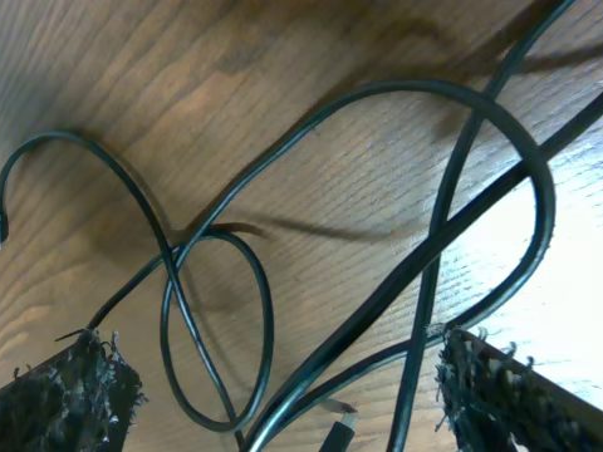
<question>Please tell me the depth of the point at x=189, y=47 as seen from the camera.</question>
<answer>Around 0.168m</answer>
<question>How much distance separates the camera from the point at x=548, y=335?</question>
<answer>Around 0.165m</answer>
<question>Which one is closer to the lens, the point at x=253, y=58 or the point at x=304, y=235, in this image?</question>
<answer>The point at x=253, y=58</answer>
<question>From this vantage point, how far off is the point at x=228, y=59?</question>
<answer>Around 0.165m</answer>
<question>From where this photo was taken, how far away is the point at x=495, y=392?</question>
<answer>Around 0.080m</answer>
<question>Quick check: how far is the point at x=495, y=392 from the point at x=548, y=335?</question>
<answer>Around 0.103m</answer>
